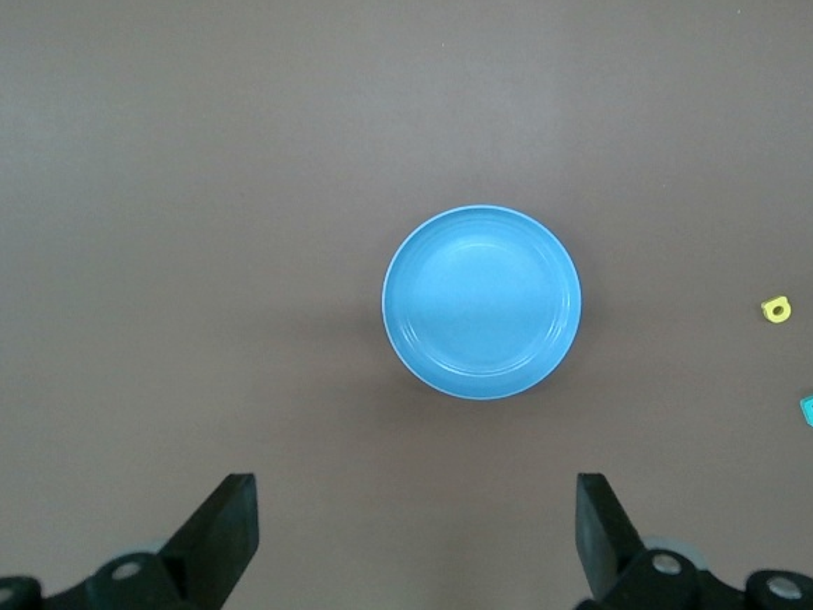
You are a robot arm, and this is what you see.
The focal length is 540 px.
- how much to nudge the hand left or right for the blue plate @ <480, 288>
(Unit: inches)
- 1.5in to the right
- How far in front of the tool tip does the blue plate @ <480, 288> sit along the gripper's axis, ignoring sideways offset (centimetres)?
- 39.4cm
